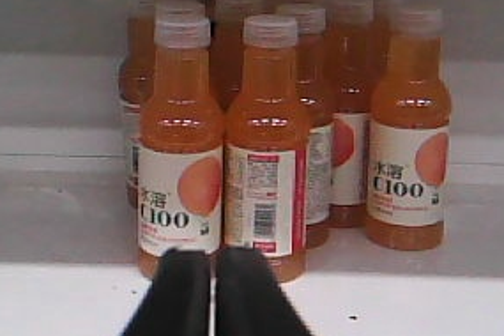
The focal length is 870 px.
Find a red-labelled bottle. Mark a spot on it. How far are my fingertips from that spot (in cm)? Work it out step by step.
Where the fingertips would meet: at (206, 314), depth ≈ 12.0 cm
Red-labelled bottle: at (409, 140), depth ≈ 68.7 cm
Forward = object depth - fingertip depth = 68.7 - 12.0 = 56.7 cm
Right of the fingertips ≈ 16.0 cm
Down from the fingertips ≈ 0.5 cm
Total distance = √(forward² + right² + down²) = √(56.7² + 16.0² + 0.5²) = 58.9 cm
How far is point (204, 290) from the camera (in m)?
0.102
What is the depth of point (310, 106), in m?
0.683
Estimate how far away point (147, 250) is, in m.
0.652
